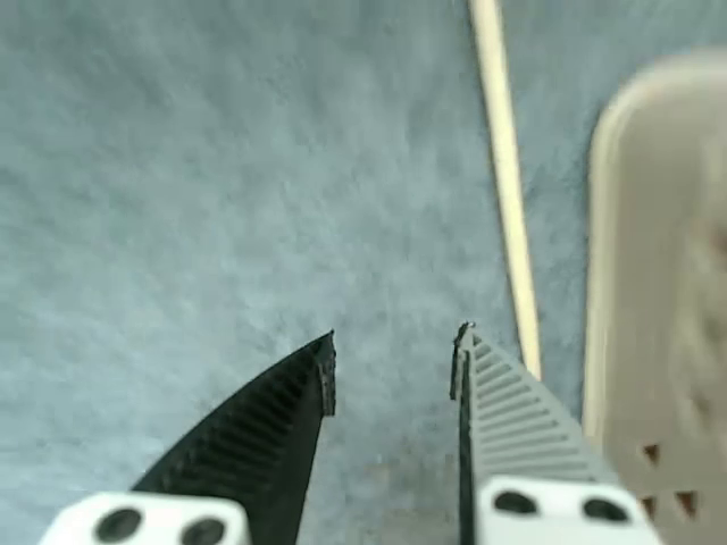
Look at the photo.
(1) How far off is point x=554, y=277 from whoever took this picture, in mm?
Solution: Approximately 151 mm.
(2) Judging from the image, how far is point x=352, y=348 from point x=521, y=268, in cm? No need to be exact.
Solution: ~6 cm
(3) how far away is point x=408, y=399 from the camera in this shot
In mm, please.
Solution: Estimated at 164 mm.
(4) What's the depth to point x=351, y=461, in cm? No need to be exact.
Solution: 17 cm from the camera.
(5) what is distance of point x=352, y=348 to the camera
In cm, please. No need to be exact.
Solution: Roughly 16 cm.
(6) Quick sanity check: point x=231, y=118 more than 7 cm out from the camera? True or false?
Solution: True.
